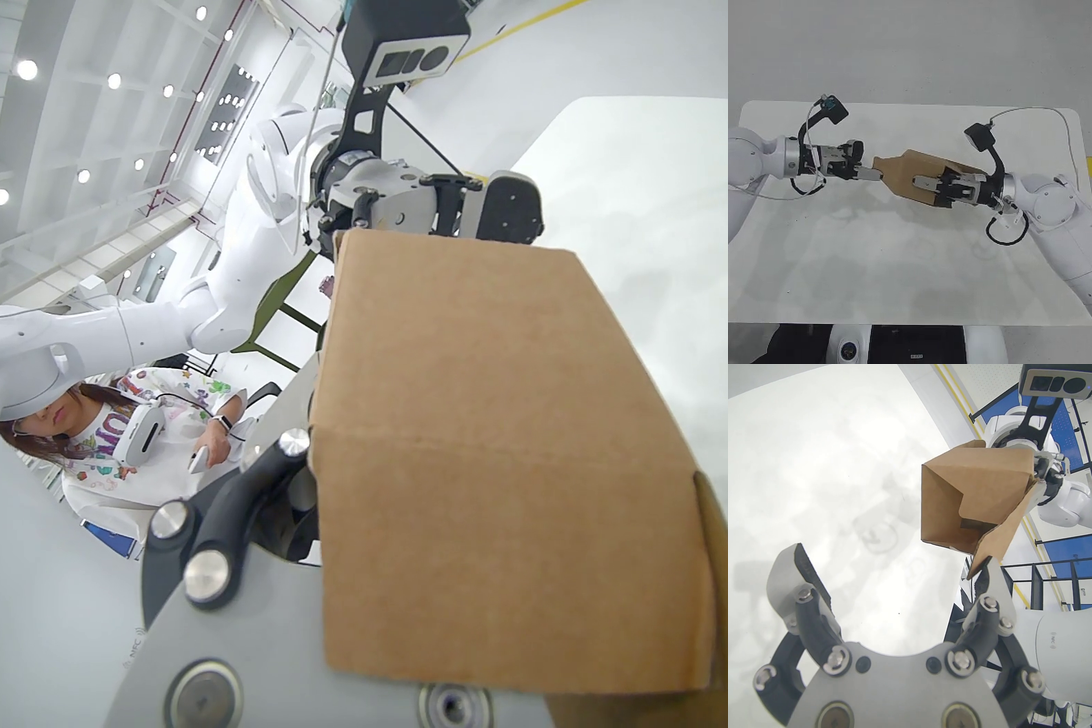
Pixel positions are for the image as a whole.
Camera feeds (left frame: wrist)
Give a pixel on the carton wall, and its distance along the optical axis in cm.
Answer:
(508, 439), 7.0 cm

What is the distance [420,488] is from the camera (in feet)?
0.210

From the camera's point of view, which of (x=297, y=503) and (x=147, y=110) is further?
(x=147, y=110)

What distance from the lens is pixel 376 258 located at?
0.356 ft

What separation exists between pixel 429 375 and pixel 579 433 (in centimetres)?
3.4

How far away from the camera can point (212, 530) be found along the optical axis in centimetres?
6.4

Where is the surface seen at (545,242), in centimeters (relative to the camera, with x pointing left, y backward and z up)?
(-21.5, -39.0, 14.4)

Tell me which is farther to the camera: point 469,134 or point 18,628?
point 469,134

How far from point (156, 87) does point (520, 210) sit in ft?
23.474

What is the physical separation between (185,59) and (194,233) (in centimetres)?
283.6

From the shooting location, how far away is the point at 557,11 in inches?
69.77

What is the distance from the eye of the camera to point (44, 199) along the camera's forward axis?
13.444ft

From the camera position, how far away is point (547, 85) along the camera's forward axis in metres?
1.549

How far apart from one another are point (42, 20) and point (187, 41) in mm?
2564

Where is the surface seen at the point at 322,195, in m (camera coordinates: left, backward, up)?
(0.035, -0.257, 0.136)

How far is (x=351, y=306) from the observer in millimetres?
93

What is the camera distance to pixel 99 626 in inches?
12.16
